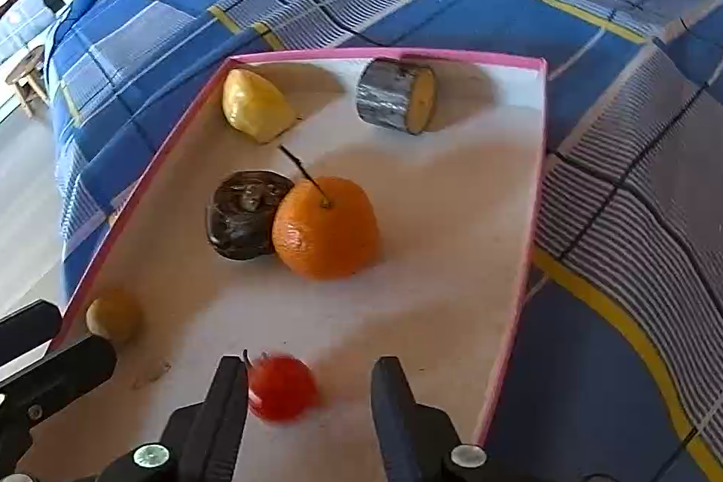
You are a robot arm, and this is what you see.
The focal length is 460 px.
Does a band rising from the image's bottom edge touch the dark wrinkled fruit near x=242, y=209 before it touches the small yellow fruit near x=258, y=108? yes
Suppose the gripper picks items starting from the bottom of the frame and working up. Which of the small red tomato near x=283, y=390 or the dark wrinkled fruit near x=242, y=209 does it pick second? the dark wrinkled fruit
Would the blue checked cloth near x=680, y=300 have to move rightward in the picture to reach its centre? no
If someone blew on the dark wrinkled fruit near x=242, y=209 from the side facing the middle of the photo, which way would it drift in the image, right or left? left
